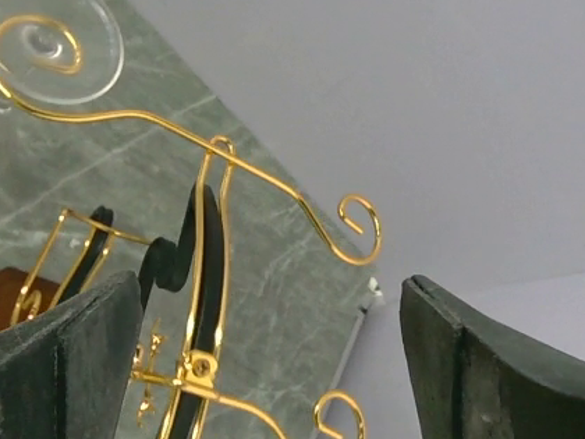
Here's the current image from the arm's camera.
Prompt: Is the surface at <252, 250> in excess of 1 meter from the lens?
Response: No

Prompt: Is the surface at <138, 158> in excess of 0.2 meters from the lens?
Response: Yes

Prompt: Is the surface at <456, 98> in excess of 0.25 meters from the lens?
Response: Yes

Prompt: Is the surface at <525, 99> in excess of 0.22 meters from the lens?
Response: Yes

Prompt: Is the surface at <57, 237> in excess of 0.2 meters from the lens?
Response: Yes

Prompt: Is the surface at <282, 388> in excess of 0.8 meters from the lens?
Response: No

